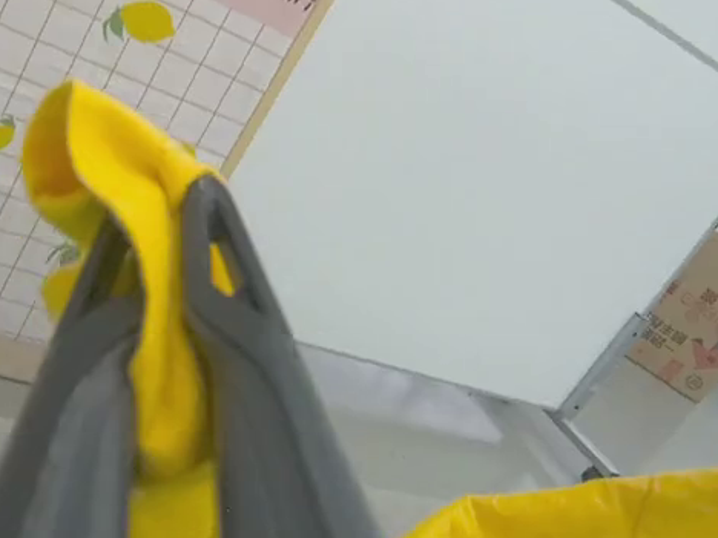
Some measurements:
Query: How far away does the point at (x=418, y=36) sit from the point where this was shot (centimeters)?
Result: 118.4 cm
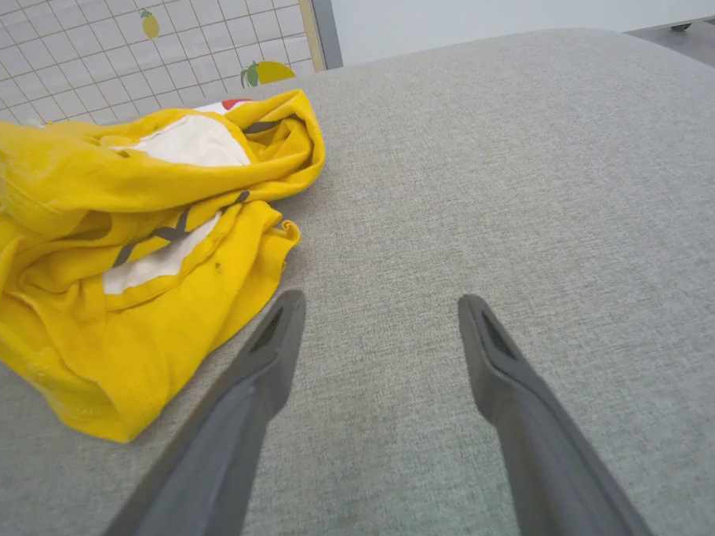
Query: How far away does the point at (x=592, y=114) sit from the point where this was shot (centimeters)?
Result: 23.7 cm
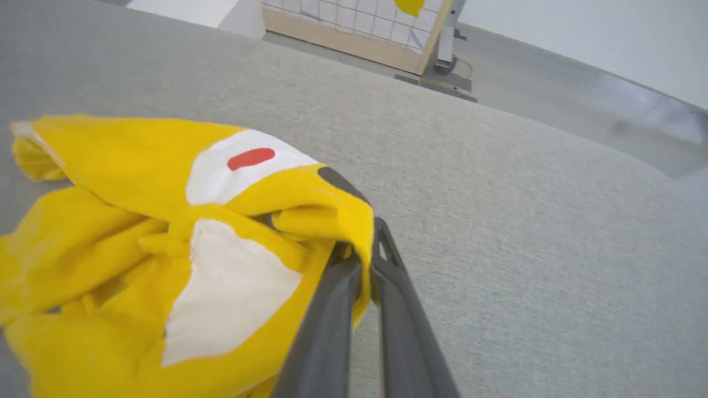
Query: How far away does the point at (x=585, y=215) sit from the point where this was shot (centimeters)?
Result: 24.8 cm
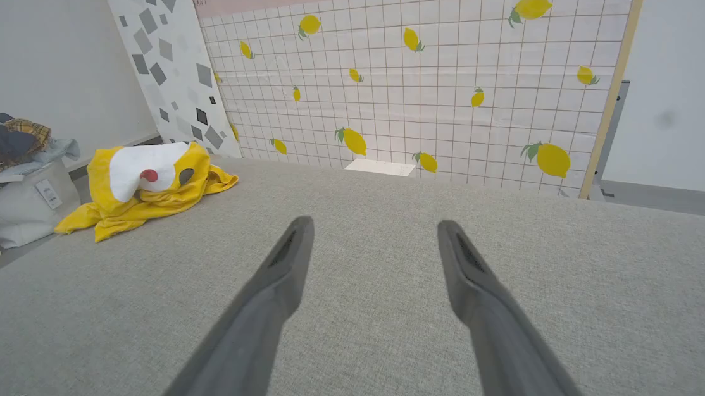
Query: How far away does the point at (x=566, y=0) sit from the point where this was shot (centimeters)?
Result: 60.9 cm
